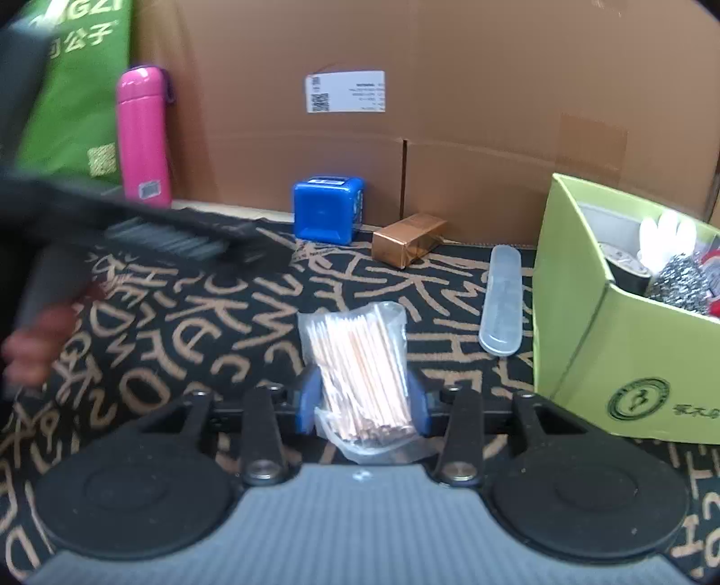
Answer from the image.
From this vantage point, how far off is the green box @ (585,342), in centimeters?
11.5cm
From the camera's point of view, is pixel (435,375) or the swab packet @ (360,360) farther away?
pixel (435,375)
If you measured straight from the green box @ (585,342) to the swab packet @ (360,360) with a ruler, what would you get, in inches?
3.8in
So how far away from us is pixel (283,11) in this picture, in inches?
9.5in
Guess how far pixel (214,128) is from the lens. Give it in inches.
13.6in
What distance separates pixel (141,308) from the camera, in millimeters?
217mm
